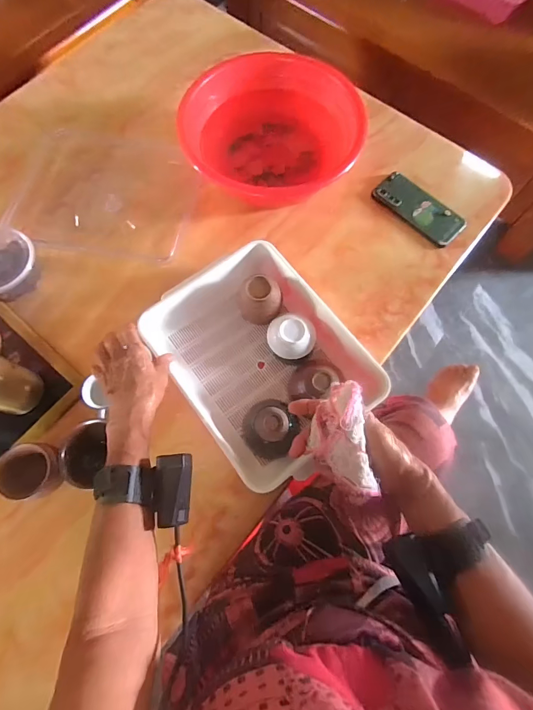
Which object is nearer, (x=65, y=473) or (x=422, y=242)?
(x=65, y=473)

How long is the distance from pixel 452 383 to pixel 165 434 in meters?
0.65

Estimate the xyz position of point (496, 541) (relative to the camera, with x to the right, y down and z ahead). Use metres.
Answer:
(0.725, 0.587, 1.217)

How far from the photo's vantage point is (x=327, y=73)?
654 mm

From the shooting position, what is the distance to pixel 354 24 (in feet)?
4.50

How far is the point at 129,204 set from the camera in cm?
68.8

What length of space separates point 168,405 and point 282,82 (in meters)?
0.60

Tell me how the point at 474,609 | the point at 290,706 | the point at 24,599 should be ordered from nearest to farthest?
1. the point at 290,706
2. the point at 474,609
3. the point at 24,599

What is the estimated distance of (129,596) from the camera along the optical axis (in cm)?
33.8

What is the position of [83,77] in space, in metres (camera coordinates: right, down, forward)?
(-0.383, -0.582, 0.788)

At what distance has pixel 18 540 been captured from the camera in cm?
50.9

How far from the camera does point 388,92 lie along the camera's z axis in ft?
4.38

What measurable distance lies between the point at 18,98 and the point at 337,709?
41.21 inches

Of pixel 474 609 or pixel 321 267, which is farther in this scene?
pixel 321 267

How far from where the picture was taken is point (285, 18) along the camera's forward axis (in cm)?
128.8

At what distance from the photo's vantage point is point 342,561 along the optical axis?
1.397ft

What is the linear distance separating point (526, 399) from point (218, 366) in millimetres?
1176

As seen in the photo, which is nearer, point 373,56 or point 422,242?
point 422,242

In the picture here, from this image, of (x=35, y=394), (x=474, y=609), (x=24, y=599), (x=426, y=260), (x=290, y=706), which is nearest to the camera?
(x=290, y=706)

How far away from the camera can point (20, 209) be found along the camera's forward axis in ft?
2.20

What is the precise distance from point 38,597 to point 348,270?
2.158 feet

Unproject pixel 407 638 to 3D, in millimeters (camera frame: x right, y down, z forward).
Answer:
(126, 253, 346)

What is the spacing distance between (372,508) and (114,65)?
96.7cm
